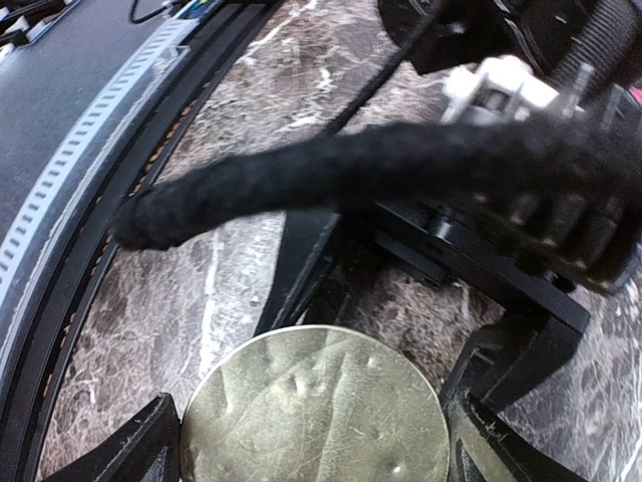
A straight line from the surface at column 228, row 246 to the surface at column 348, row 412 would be 12.4 cm long.
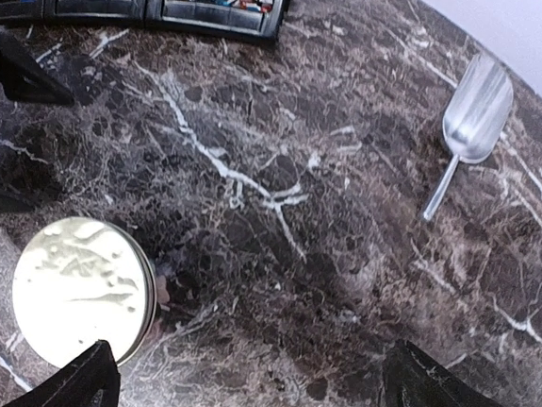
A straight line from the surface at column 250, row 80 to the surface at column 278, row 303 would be 18.5 cm long.
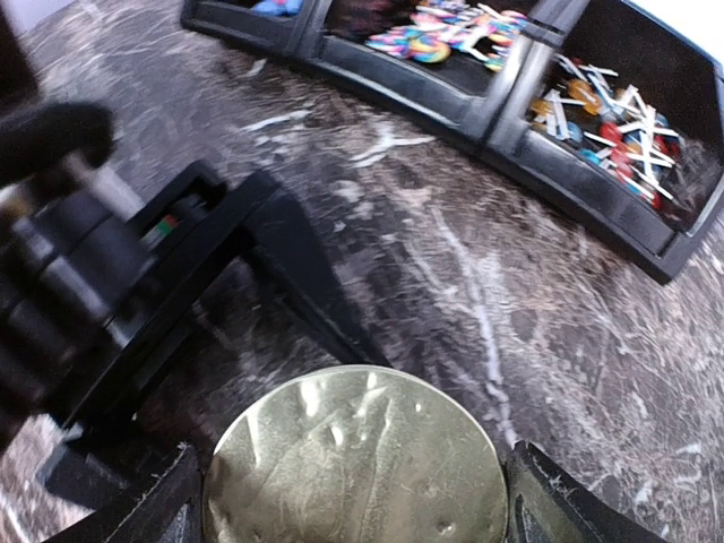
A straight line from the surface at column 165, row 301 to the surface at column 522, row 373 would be 14.9 cm long.
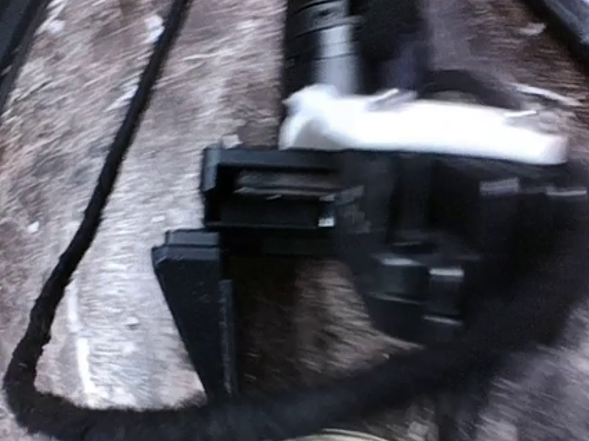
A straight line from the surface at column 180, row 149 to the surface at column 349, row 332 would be 11.6 cm long.
